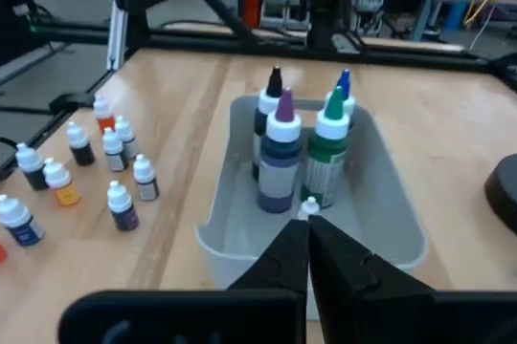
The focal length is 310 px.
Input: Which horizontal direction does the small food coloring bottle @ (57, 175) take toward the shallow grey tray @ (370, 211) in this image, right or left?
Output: right
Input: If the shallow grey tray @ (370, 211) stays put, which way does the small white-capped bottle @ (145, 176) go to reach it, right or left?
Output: right
